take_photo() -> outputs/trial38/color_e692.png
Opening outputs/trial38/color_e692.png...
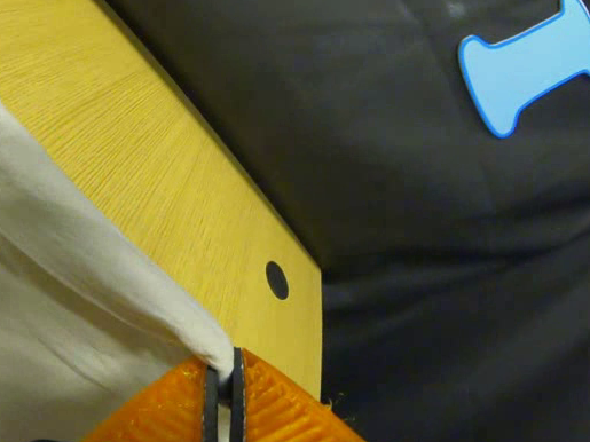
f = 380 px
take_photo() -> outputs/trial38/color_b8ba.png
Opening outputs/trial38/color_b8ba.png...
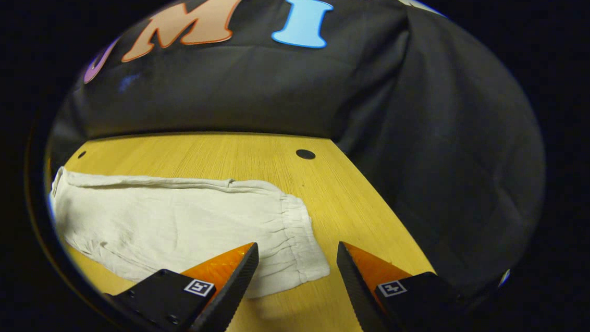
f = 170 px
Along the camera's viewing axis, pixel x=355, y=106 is 549 millimetres out.
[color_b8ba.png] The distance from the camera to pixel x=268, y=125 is 515 millimetres.
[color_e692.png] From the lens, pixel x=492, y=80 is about 391 millimetres away.
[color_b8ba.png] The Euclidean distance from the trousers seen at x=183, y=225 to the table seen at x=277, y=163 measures 253 millimetres.
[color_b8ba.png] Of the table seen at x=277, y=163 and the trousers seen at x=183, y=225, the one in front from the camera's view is the trousers.
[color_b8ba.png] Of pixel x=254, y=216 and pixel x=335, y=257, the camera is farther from pixel x=254, y=216.
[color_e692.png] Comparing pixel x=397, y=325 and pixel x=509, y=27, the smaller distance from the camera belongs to pixel x=509, y=27.
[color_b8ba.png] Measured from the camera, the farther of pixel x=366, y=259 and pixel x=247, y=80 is pixel x=247, y=80.
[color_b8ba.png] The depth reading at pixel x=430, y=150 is 504 millimetres.
